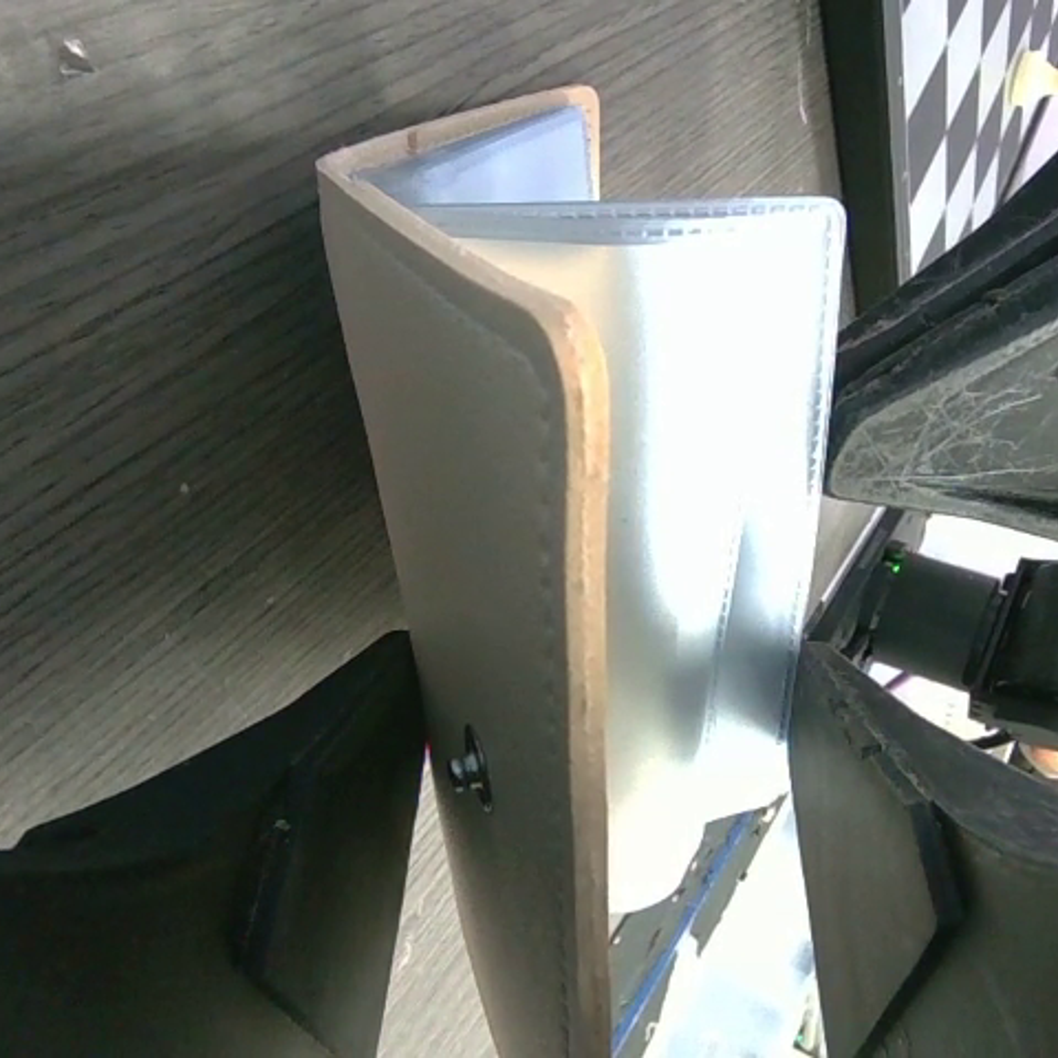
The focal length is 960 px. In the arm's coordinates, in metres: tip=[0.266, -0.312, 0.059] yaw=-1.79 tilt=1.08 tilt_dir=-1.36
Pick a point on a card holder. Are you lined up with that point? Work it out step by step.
Card holder: pixel (587, 340)
Spot straight below the gripper: (384, 574)
Offset right in the image ≈ -0.042 m, after correcting for the viewing angle (in raw pixels, the point is right of the landing spot)
Offset up in the image ≈ 0.064 m
Image right, in the arm's axes = (cos(yaw), sin(yaw)) = (cos(-1.79), sin(-1.79)) = (-0.217, -0.976)
Image up, in the arm's axes = (-sin(yaw), cos(yaw)) = (0.976, -0.217)
Move = offset right × image right + offset up × image up = -0.042 × (-0.217, -0.976) + 0.064 × (0.976, -0.217) = (0.072, 0.027) m
Target = tip + move = (0.266, -0.312) + (0.072, 0.027) = (0.338, -0.285) m
Length of the move = √(0.072² + 0.027²) = 0.077 m
Lined up (within 0.02 m)? 0.077 ≥ 0.02, so no
